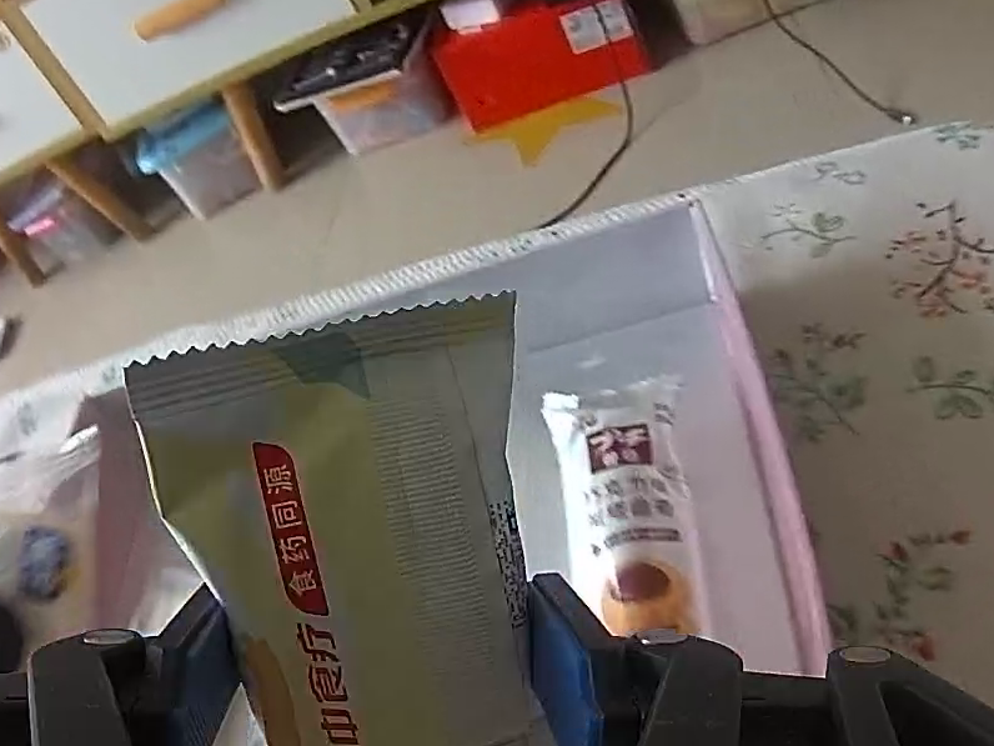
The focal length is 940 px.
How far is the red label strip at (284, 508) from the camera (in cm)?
12.8
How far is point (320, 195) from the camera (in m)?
1.146
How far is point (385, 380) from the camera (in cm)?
12.6
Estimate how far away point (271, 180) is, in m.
1.185
